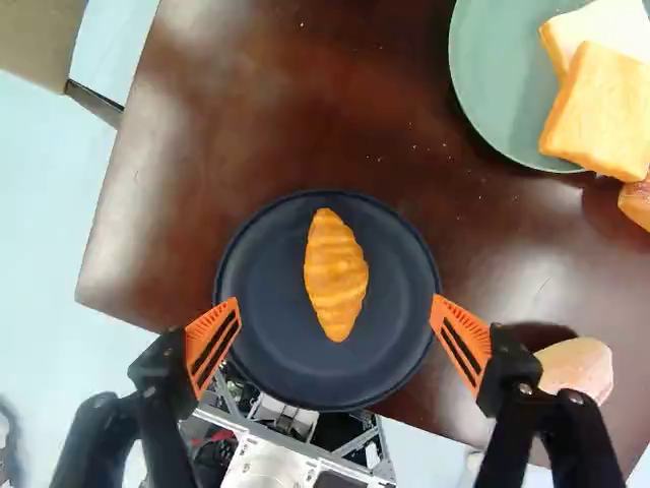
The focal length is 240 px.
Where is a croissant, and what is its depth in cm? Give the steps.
Pixel: (335, 275)
Edges: (336, 212), (336, 342)
Size in pixels = 342 - 212 = 130 px
True size ~ 13.5 cm
Depth = focal length * true size / size in pixels = 240 * 13.5 / 130 = 24.9 cm
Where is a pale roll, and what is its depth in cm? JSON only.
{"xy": [580, 367], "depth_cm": 23.9}
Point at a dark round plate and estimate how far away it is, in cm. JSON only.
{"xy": [269, 351], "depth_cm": 29.1}
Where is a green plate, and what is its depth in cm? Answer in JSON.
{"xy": [498, 92], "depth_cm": 25.9}
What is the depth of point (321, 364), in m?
0.291
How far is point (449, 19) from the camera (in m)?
0.258
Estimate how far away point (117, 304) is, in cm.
29.2
